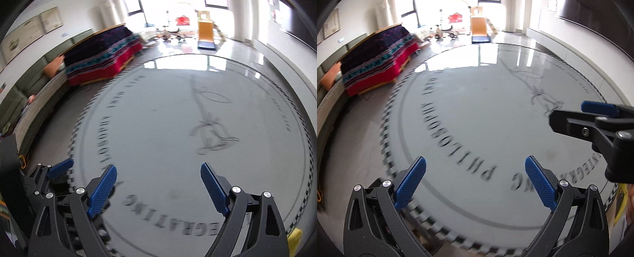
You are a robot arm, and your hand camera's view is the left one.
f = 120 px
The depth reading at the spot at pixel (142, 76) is 0.411 m.
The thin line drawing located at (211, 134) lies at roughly 0.226 m from the camera.
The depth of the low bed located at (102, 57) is 1.022 m.
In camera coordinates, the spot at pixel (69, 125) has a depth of 1.042 m.
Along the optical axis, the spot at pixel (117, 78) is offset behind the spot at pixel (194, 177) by 0.263 m.
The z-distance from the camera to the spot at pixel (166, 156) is 0.221 m.
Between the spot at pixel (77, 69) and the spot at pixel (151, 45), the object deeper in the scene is the spot at pixel (151, 45).
